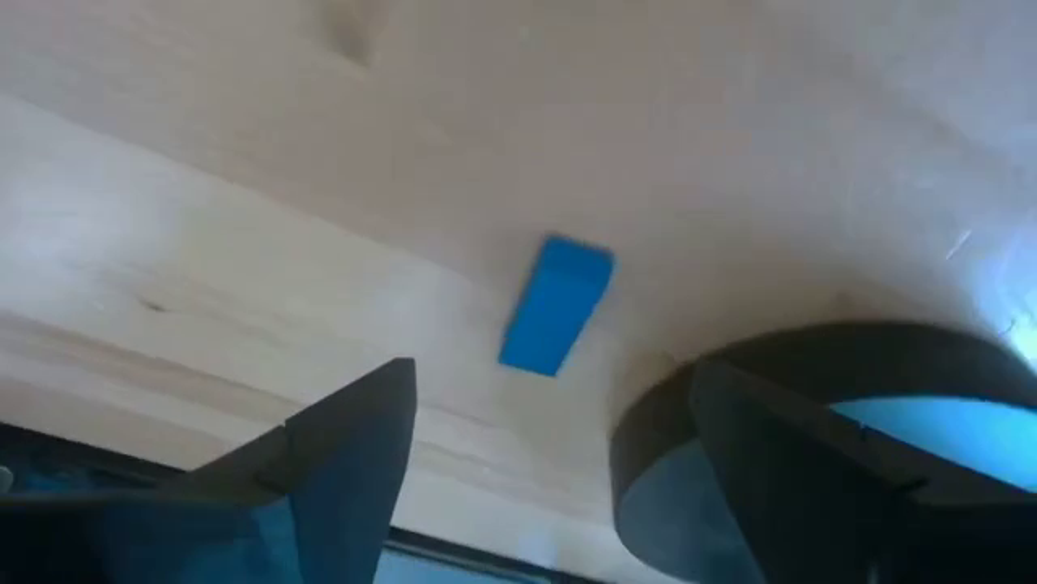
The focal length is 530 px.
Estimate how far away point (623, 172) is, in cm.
13.1
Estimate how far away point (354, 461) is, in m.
0.067
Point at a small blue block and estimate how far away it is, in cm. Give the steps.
Pixel: (554, 305)
Endpoints: (522, 293), (587, 320)
Apparent size = sqrt((587 - 522)**2 + (320 - 293)**2) = 70 px
Real size ~ 2.2 cm
Distance = focal length * real size / apparent size = 530 * 2.2 / 70 = 16.7 cm
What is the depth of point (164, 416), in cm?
23.7
